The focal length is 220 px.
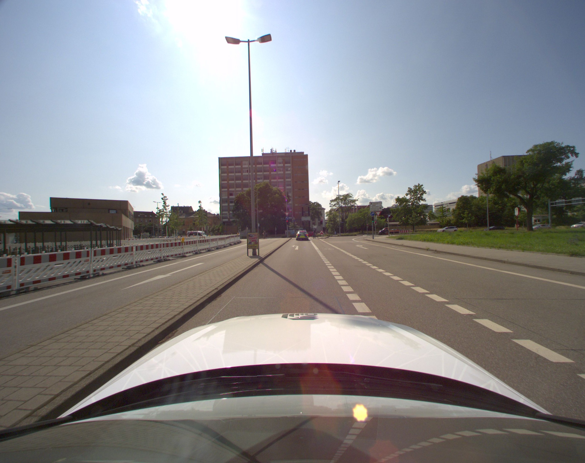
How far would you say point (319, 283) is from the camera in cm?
631

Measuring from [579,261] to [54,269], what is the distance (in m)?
24.4

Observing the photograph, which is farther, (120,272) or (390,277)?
(120,272)

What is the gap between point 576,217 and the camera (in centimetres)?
6298

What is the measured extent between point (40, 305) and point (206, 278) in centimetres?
355

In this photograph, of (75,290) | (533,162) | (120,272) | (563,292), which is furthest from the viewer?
(533,162)

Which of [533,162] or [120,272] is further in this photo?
[533,162]

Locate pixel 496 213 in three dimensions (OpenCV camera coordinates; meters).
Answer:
(67.84, -5.44, 74.39)

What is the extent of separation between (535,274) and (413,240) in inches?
647

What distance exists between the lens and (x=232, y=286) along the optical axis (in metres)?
6.08

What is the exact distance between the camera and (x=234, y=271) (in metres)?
7.68

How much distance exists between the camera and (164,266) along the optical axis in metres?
10.4

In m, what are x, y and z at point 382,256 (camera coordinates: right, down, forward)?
(4.86, 1.48, 12.37)

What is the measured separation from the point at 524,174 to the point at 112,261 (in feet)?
141

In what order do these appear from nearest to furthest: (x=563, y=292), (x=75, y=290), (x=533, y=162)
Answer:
1. (x=563, y=292)
2. (x=75, y=290)
3. (x=533, y=162)

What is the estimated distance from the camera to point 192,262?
11.5 meters

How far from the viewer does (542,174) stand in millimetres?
25935

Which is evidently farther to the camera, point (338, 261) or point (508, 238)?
point (508, 238)

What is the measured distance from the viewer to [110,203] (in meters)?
36.3

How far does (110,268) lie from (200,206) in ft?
70.0

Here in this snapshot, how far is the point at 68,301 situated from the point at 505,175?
41.1m

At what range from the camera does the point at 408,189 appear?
72.1 meters

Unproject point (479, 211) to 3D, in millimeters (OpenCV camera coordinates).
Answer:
(61834, -6044, 73896)
